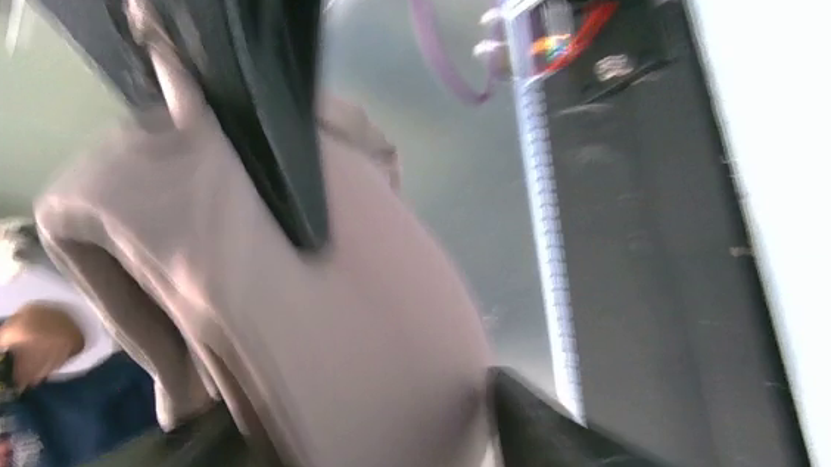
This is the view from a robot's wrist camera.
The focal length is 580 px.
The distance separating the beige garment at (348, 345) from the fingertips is 0.038 m.
